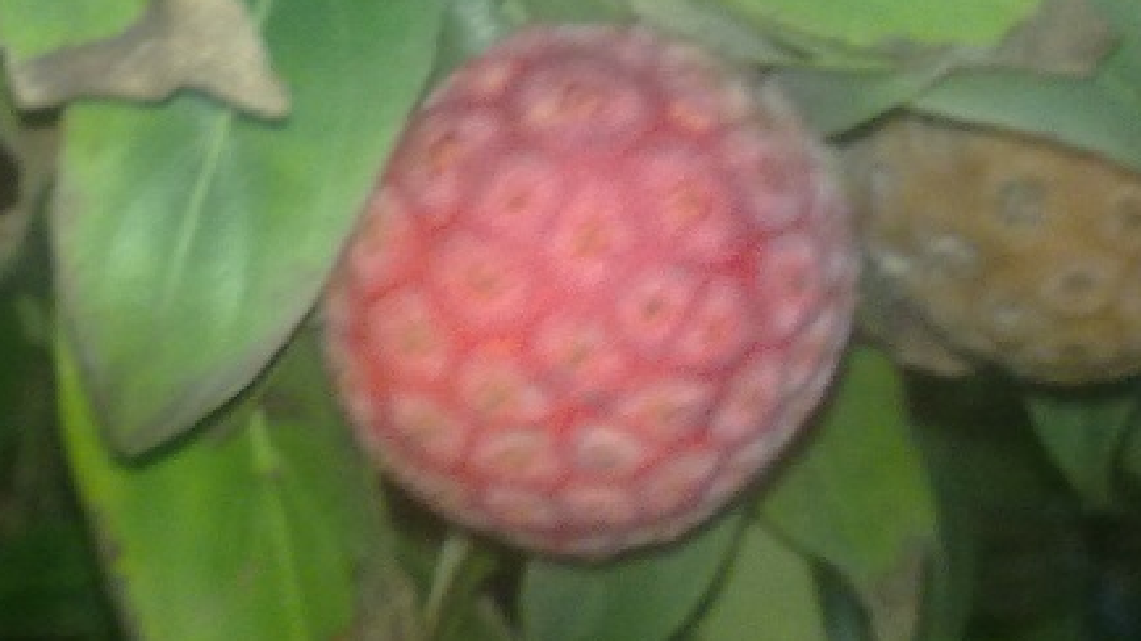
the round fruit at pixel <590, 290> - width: 32 mm.
